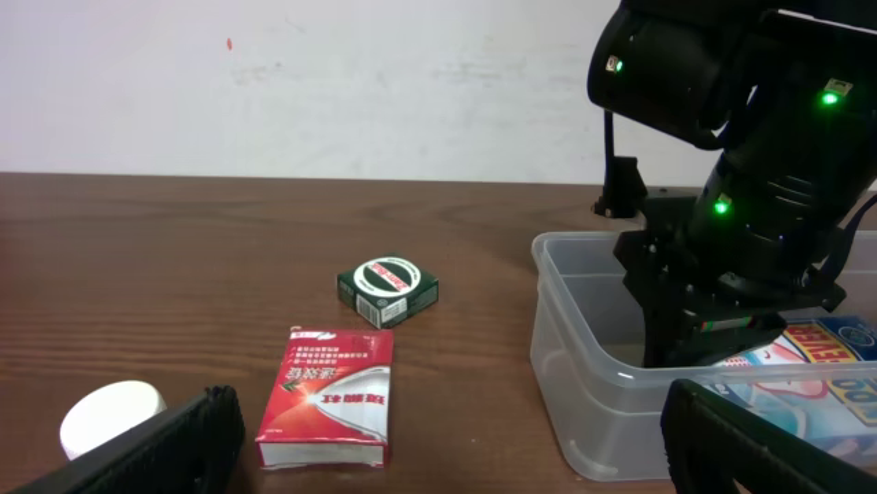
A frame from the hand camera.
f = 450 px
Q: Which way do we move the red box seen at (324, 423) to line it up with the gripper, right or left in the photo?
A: right
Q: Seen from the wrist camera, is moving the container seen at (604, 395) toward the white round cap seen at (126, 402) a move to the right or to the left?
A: left
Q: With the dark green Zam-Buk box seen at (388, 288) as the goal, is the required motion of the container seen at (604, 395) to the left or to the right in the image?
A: left
